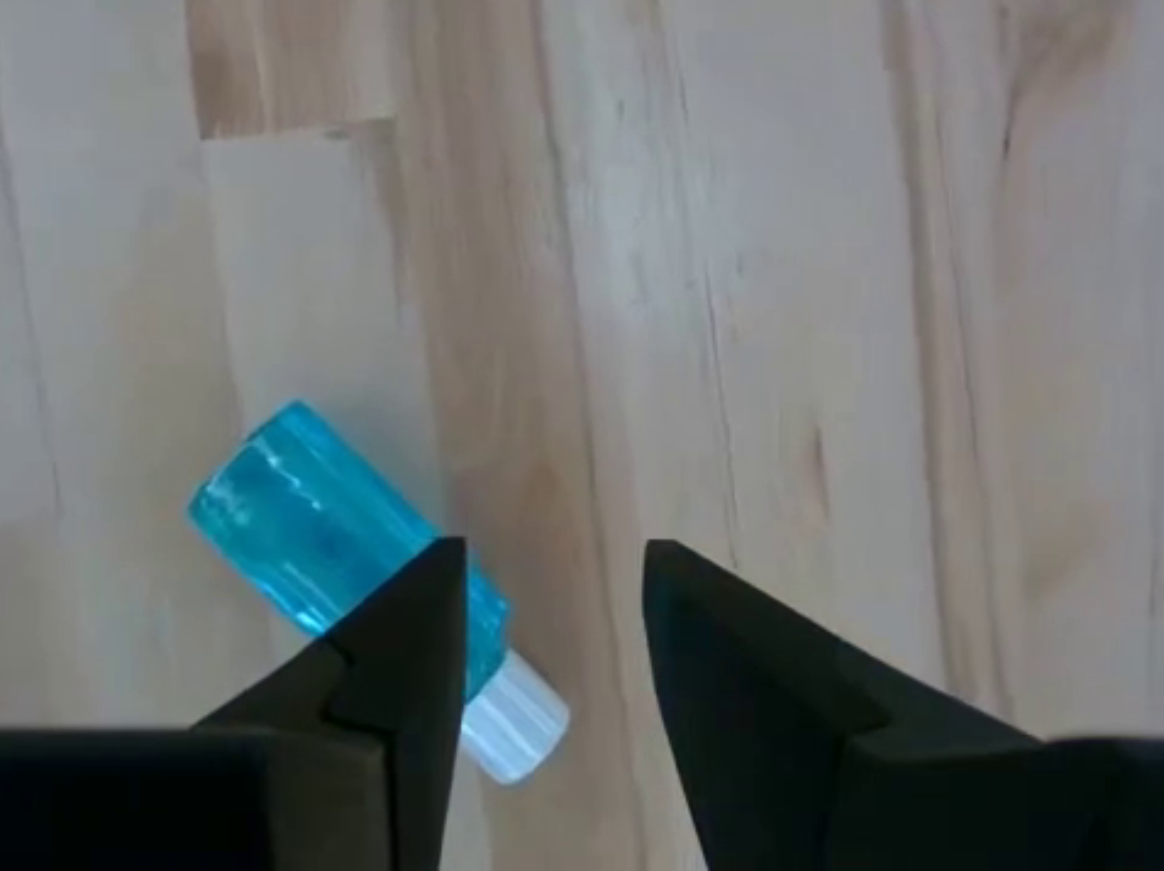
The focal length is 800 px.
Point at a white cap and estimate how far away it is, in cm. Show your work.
Position in the image: (516, 713)
Endpoints: (475, 757), (547, 684)
Apparent span = √((547 − 475)² + (757 − 684)²) = 103 px
Physical span ≈ 2.1 cm
Depth = focal length × physical span / apparent span = 800 × 2.1 / 103 = 16.3 cm
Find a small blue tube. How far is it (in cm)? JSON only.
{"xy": [316, 528], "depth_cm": 16.1}
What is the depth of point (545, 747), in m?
0.17
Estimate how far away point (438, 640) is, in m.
0.08
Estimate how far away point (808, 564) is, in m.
0.18
